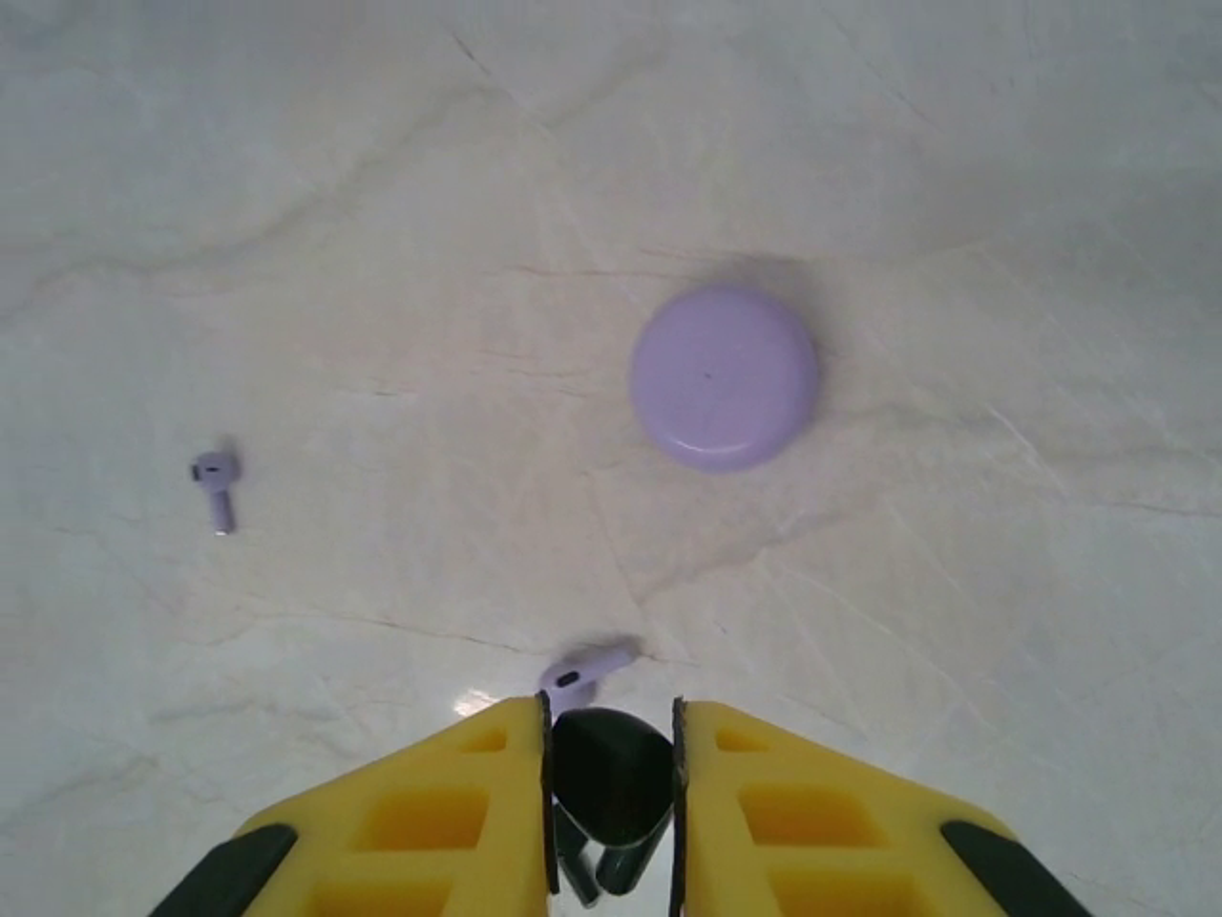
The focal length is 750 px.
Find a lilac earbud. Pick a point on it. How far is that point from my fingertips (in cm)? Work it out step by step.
Where the fingertips would meet: pixel (613, 744), depth ~ 9.3 cm
Lilac earbud: pixel (214, 469), depth ~ 28.4 cm
Ahead = object depth - fingertip depth = 28.4 - 9.3 = 19.1 cm
Right of the fingertips ~ -14.9 cm
Down from the fingertips ~ -3.2 cm
Distance = sqrt(ahead**2 + right**2 + down**2) = sqrt(19.1**2 + (-14.9)**2 + (-3.2)**2) = 24.4 cm
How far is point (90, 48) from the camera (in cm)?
31.8
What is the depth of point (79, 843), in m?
0.339
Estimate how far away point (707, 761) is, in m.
0.073
